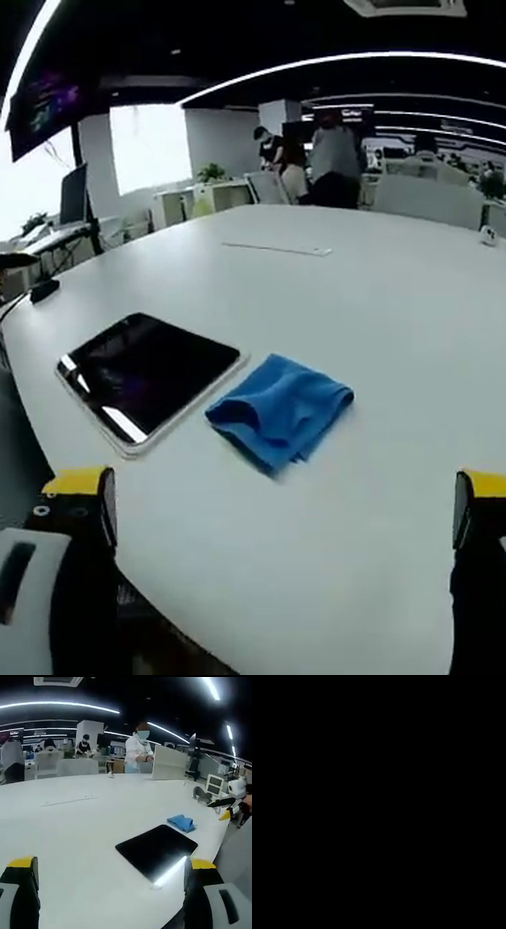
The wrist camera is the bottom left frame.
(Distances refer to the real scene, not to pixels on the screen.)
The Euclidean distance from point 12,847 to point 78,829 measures 25 centimetres.
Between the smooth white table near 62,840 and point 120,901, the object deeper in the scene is the smooth white table near 62,840.
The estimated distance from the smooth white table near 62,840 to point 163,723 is 531 centimetres.
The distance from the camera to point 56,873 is 24 centimetres.
